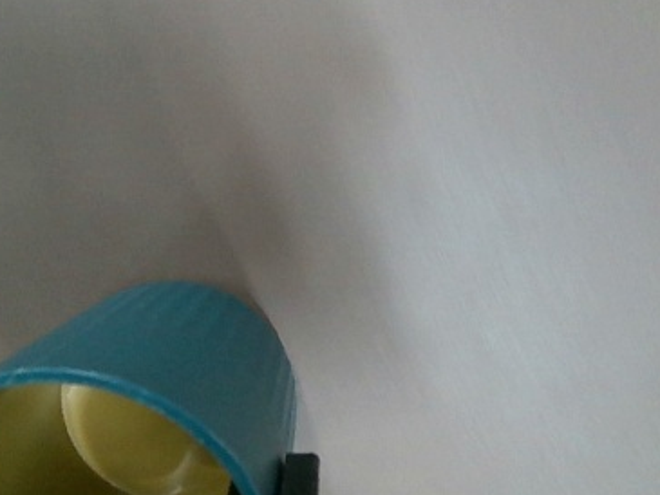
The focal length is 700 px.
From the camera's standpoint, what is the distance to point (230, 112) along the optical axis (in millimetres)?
198

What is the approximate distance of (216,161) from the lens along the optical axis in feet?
0.657

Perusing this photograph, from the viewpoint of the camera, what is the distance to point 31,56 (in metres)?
0.194

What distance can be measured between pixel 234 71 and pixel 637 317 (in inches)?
5.48

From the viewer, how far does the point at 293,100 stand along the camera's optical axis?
0.197 metres

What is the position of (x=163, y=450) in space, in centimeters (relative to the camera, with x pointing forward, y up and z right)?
(19.7, -5.7, -4.7)

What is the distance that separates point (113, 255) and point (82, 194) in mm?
20

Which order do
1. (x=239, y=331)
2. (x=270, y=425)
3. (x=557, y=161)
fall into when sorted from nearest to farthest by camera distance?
1. (x=270, y=425)
2. (x=239, y=331)
3. (x=557, y=161)

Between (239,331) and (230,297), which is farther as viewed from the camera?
(230,297)

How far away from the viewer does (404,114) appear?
198mm

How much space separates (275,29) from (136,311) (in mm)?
86

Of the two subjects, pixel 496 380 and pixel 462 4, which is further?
pixel 496 380

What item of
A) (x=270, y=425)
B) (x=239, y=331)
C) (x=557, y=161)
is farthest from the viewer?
(x=557, y=161)

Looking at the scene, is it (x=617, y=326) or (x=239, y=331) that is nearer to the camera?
(x=239, y=331)

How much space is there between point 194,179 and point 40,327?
6.5cm

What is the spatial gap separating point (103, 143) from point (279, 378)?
0.274ft

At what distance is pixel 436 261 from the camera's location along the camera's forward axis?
0.678 feet

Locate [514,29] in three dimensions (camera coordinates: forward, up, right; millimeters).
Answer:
(194, 61, 51)

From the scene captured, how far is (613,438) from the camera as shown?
21.8cm

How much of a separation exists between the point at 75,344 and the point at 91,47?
95 millimetres

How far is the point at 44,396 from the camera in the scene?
190 millimetres

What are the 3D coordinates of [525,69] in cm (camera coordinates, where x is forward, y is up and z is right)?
(19.6, 5.0, 5.5)

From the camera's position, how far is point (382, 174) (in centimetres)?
20.1
